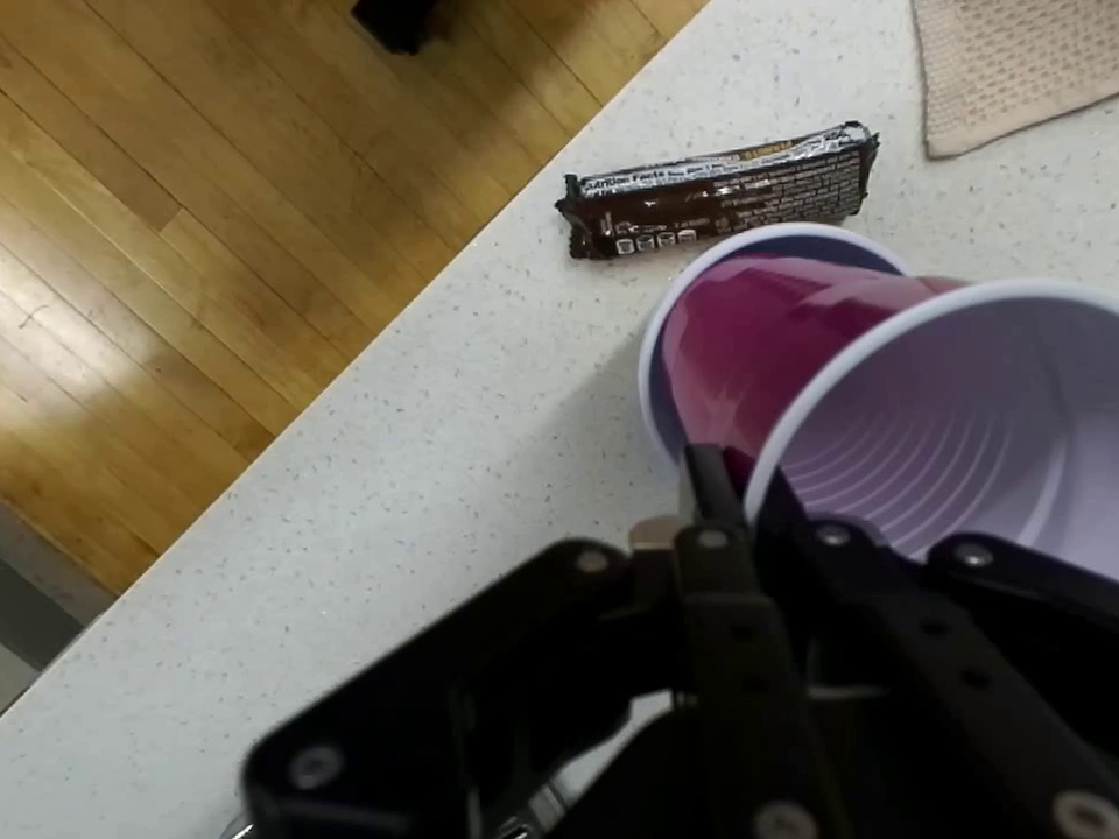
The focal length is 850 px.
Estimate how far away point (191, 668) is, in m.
0.446
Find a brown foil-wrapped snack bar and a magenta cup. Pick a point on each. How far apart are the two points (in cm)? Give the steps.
Brown foil-wrapped snack bar: pixel (660, 205), depth ≈ 34.2 cm
Magenta cup: pixel (955, 406), depth ≈ 21.9 cm
Offset across the image ≈ 10.3 cm
Depth offset = 34.2 - 21.9 = 12.3 cm
Distance = √(offset across the image² + depth offset²) = √(10.3² + 12.3²) = 16.0 cm
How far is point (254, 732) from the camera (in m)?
0.459
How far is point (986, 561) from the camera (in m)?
0.118
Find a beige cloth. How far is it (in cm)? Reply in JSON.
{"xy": [1027, 60], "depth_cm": 33.8}
